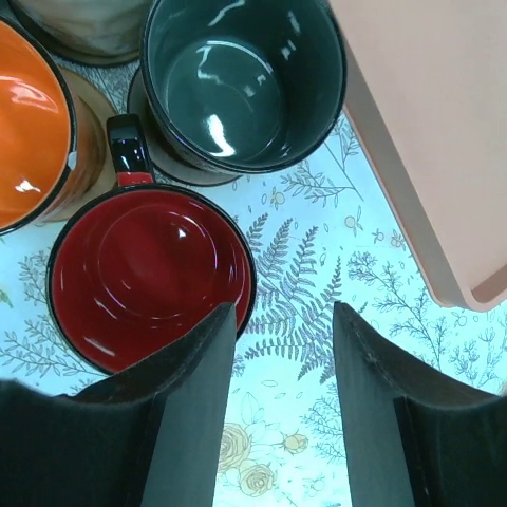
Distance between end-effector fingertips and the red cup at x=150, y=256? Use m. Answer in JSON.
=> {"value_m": 0.104}
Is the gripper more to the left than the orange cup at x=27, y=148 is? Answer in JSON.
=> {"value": false}
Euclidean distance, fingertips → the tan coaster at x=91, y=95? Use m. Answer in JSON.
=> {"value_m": 0.184}
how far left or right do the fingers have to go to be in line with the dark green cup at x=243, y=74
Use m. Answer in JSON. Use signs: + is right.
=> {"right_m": -0.026}
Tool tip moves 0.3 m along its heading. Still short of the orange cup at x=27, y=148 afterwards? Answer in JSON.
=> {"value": false}
